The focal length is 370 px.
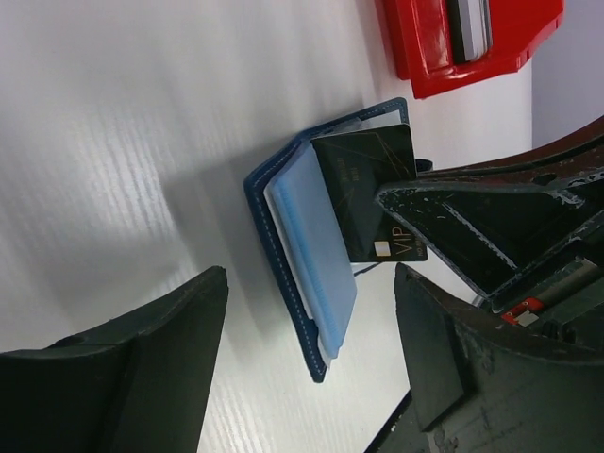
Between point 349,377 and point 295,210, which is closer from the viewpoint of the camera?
point 295,210

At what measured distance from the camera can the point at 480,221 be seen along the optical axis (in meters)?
0.180

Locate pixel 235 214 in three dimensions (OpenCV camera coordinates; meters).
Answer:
(-0.034, -0.006, 0.177)

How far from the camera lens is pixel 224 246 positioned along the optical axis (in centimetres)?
17.4

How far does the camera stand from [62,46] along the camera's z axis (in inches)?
4.72

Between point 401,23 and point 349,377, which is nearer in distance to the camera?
point 401,23

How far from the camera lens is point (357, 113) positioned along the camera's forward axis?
222 mm

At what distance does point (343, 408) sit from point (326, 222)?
0.145 m

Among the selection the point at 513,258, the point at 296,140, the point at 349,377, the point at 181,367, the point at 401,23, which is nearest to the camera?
the point at 181,367

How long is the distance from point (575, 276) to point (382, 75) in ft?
0.570

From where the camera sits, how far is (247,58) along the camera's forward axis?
174mm

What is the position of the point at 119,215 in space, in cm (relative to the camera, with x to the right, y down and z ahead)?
(-7.0, -0.4, 13.8)

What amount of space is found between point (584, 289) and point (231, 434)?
0.585ft

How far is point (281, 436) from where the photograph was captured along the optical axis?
0.215 metres

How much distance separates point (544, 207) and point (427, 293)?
3.67 inches

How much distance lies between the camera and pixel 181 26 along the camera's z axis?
0.148m

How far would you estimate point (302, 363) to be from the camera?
223 mm

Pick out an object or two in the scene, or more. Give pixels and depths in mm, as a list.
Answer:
- dark credit card (362,184): 203 mm
